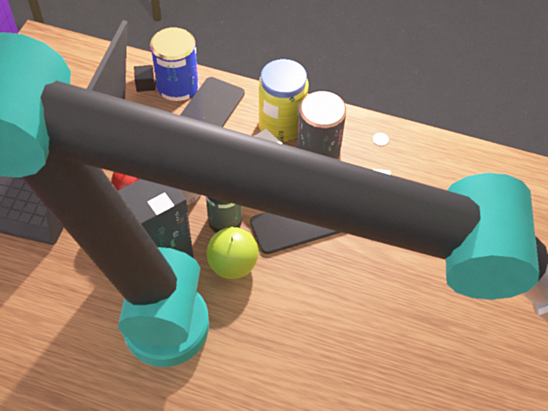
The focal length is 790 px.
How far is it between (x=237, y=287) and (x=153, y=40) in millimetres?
441

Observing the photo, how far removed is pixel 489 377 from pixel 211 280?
42.5cm

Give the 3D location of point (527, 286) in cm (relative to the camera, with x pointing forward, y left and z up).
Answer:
(82.4, -26.3, -8.4)

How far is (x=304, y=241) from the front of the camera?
4.028 ft

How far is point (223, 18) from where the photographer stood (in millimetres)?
2711

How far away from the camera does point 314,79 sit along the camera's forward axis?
2.563m

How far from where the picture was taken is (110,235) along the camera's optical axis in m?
0.894

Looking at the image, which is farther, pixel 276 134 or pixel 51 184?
pixel 276 134

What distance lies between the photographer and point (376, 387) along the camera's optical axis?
1.106 metres

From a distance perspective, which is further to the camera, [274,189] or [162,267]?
[162,267]

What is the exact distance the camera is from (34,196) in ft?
4.127

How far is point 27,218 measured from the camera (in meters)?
1.234

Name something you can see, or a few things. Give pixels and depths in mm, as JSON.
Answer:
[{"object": "cube", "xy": [144, 78], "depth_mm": 1375}, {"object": "can", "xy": [175, 63], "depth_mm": 1309}, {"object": "jar", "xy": [282, 98], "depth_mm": 1251}]

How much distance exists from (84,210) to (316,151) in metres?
0.517

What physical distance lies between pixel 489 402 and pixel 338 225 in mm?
455

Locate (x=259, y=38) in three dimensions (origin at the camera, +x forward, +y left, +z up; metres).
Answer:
(2.660, 0.047, 0.558)

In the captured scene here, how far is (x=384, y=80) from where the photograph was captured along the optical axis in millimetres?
2567

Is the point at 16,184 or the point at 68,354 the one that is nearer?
the point at 68,354
